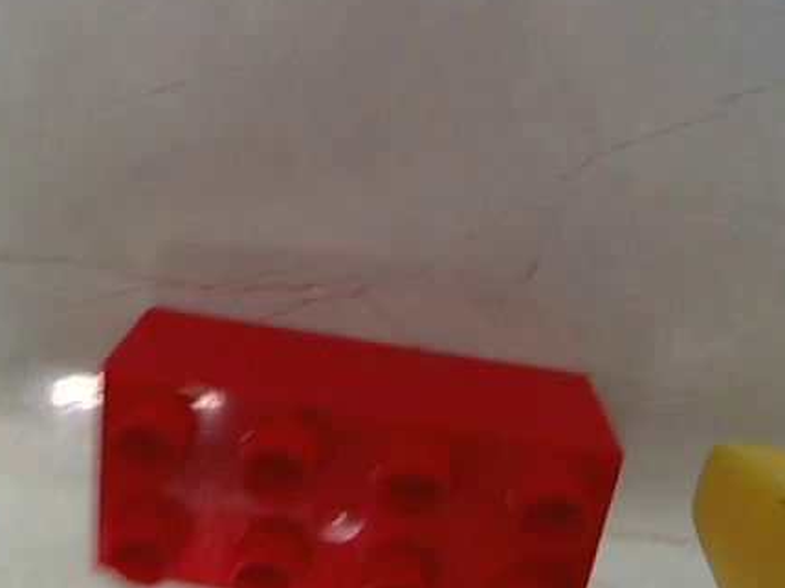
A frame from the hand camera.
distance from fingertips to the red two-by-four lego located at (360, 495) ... 0.6 centimetres.
